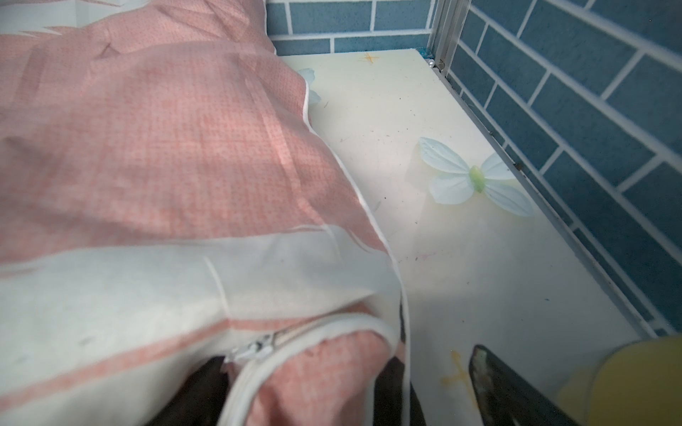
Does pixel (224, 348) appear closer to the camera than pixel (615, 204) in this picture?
Yes
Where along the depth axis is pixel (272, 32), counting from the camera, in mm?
346 mm
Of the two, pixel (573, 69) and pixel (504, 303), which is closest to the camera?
Pixel (504, 303)
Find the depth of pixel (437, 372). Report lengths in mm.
136 mm
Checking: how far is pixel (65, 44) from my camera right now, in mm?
159 mm
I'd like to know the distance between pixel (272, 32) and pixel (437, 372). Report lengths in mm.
422 mm
